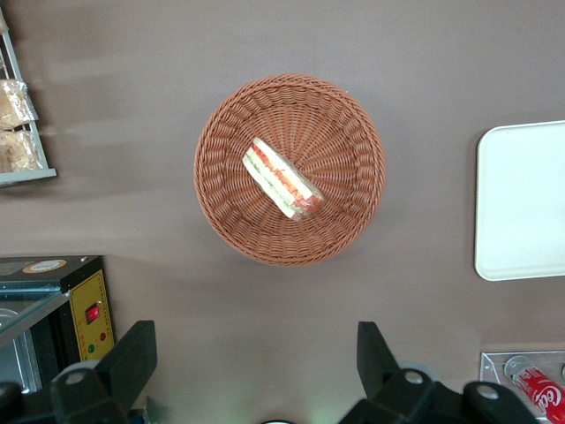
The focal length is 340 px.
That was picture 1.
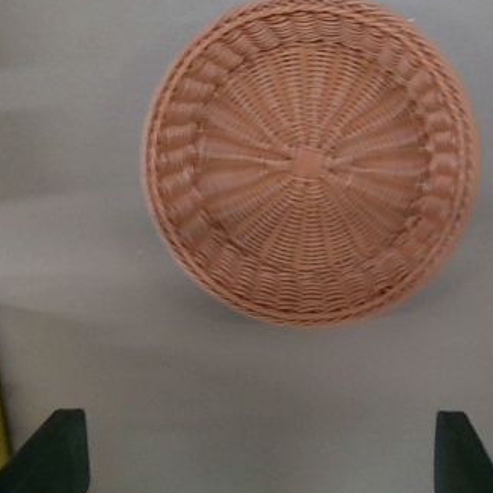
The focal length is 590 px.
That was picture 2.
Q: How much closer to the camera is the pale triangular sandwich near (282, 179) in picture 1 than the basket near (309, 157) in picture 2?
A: 0.074m
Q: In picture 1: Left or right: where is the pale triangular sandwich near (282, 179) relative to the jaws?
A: Right
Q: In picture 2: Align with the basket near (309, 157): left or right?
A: Right
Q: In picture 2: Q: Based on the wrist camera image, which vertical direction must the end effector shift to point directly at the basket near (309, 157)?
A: Up
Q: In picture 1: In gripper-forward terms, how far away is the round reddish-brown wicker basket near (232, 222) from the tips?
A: 0.410m
